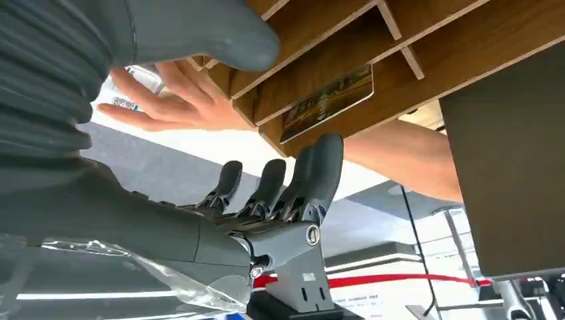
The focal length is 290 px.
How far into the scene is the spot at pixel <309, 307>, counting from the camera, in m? approximately 0.862 m
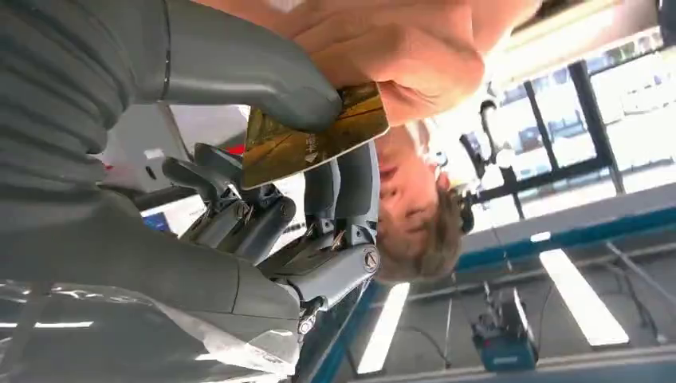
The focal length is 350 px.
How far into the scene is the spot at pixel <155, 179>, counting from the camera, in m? approximately 0.900 m
